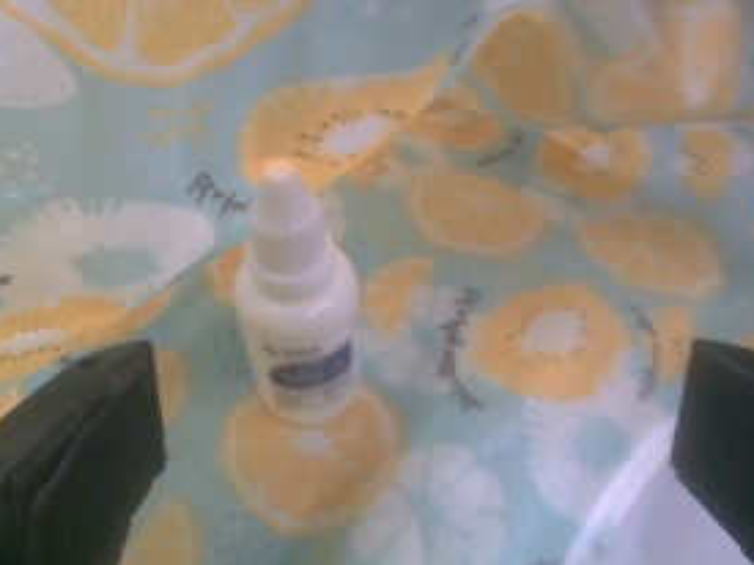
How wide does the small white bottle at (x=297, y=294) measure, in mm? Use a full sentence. A gripper closing on the small white bottle at (x=297, y=294) needs an opening of about 30 mm.
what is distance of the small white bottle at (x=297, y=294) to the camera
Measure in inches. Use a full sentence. The small white bottle at (x=297, y=294) is at a depth of 5.4 in.
